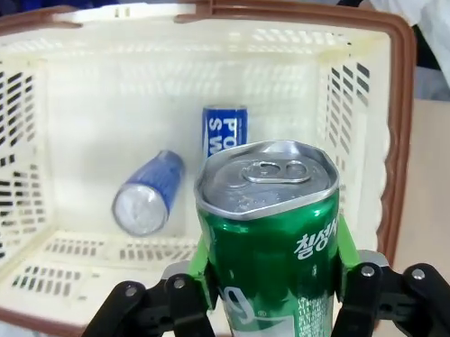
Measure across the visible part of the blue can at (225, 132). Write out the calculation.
True size ≈ 4.9 cm
Opposite edges: (203, 132), (247, 132)
Size in pixels = 247 - 203 = 44 px
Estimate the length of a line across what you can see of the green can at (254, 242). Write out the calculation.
True size ≈ 4.7 cm
Opposite edges: (206, 242), (335, 242)
Size in pixels = 335 - 206 = 129 px
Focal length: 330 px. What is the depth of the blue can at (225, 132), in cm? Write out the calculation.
Distance = focal length * true size / size in pixels = 330 * 4.9 / 44 = 36.8 cm
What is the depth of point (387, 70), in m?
0.212
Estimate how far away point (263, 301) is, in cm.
11.1
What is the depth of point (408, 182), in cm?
43.5
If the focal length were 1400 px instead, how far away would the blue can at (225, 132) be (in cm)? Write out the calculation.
Distance = focal length * true size / size in pixels = 1400 * 4.9 / 44 = 155.9 cm
